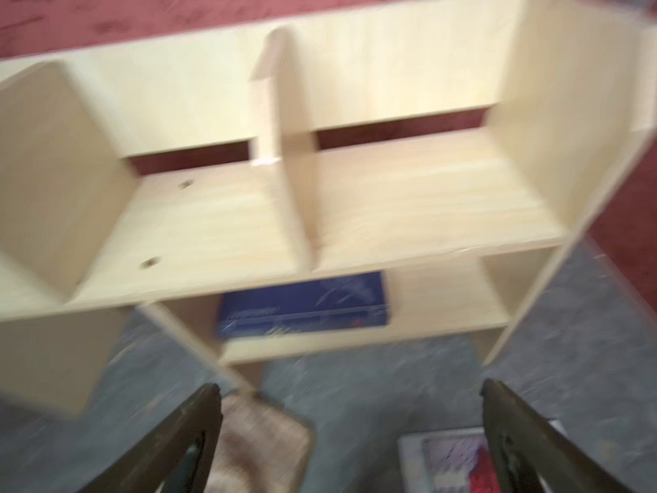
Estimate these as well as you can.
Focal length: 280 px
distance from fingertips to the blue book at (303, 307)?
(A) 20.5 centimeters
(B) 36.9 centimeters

A

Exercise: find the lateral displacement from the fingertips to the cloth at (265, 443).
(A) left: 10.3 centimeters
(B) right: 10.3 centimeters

A

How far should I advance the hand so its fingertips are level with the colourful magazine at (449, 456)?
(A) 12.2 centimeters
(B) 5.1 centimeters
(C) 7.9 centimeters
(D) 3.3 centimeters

A

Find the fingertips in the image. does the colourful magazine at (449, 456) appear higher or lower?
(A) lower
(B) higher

A

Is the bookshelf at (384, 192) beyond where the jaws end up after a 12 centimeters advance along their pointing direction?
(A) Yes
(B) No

A

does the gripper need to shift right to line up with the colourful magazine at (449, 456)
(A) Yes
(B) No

A

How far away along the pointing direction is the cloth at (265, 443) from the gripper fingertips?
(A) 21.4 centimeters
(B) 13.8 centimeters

B

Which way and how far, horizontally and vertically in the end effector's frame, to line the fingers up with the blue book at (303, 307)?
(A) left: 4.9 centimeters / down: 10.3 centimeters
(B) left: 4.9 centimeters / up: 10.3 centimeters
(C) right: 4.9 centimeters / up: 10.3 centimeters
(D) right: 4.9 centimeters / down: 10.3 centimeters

A

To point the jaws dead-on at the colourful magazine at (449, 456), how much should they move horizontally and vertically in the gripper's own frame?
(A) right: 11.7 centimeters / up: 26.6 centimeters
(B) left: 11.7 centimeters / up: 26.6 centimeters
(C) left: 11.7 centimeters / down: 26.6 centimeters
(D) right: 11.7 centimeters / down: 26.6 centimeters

D

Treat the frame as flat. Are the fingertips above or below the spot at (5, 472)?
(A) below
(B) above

B

